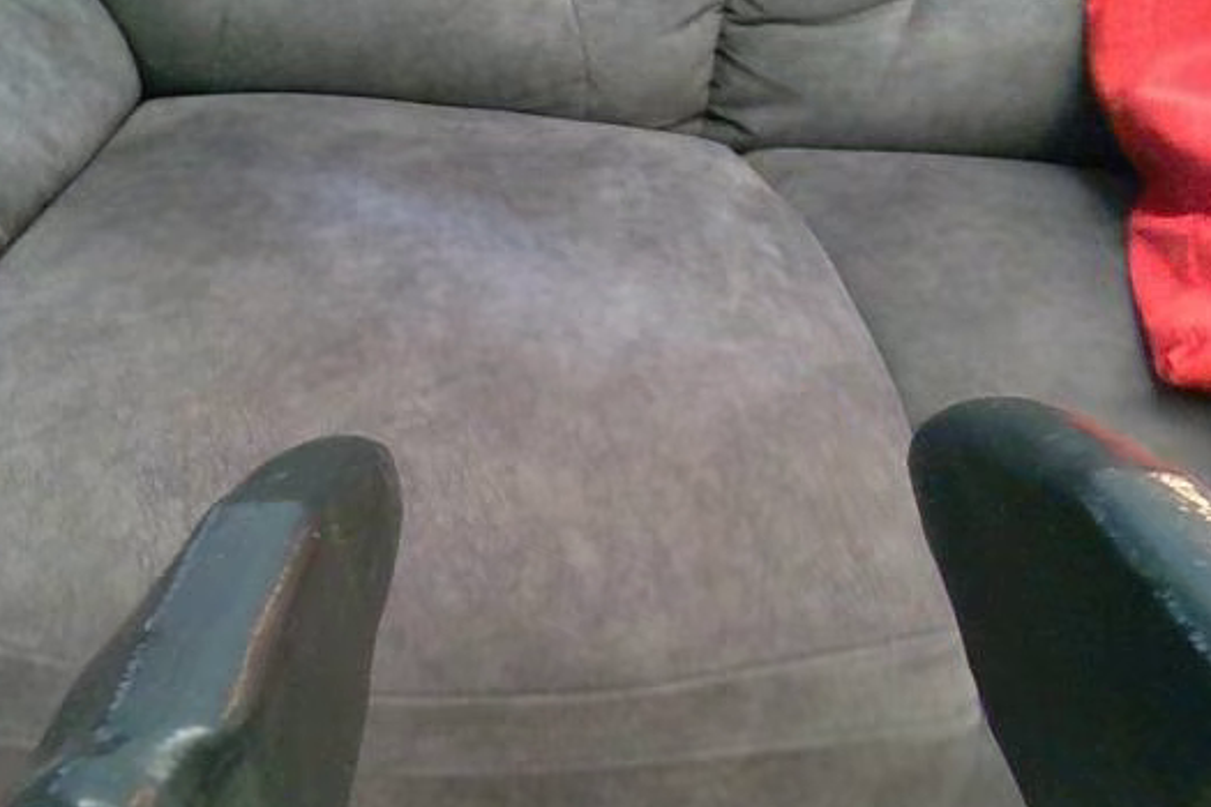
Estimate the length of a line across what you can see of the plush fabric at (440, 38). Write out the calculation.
Real size: about 43.9 cm
Edges: (130, 38), (716, 38)
Apparent size = 716 - 130 = 586 px
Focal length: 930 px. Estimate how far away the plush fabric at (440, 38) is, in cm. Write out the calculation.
Depth = focal length * real size / apparent size = 930 * 43.9 / 586 = 69.7 cm
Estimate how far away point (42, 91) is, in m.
0.541
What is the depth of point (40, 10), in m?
0.579
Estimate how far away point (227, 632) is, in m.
0.060
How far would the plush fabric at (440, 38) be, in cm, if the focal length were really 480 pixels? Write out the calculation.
Depth = focal length * real size / apparent size = 480 * 43.9 / 586 = 36.0 cm
